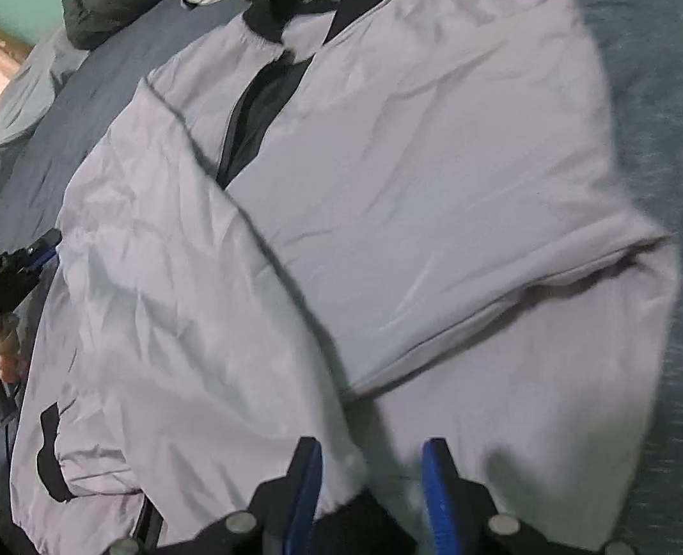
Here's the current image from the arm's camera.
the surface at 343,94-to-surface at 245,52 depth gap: 3.1 inches
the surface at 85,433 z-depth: 9.1 inches
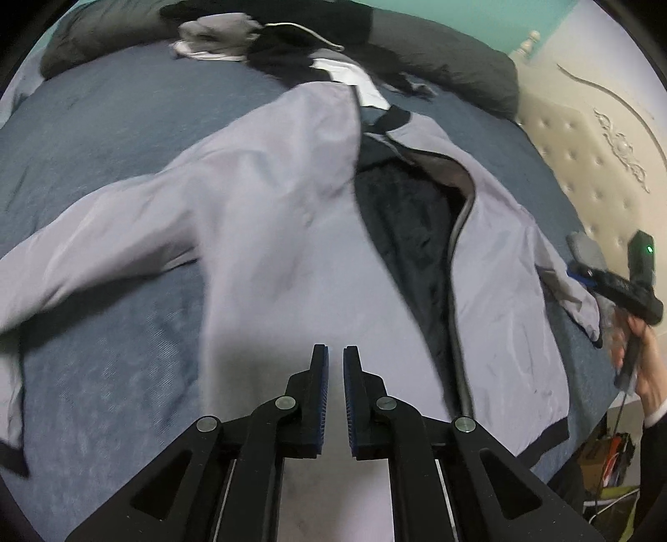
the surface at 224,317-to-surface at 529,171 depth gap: 18.2 inches
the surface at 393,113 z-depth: 15.0 inches
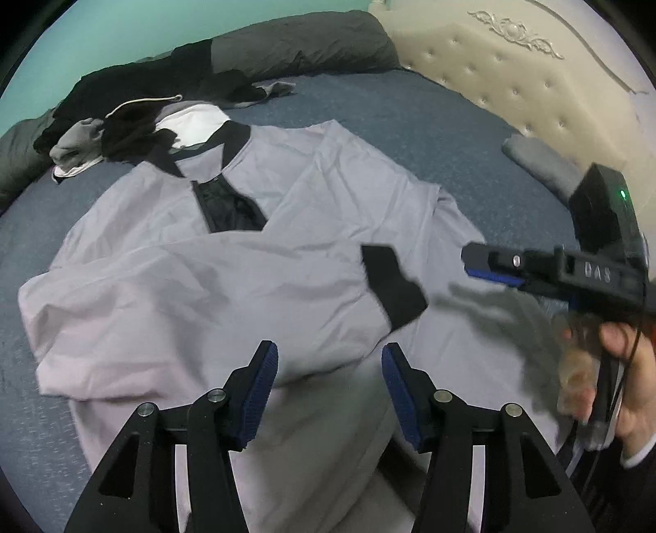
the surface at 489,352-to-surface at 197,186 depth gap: 3.6 inches
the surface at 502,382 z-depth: 6.9 inches
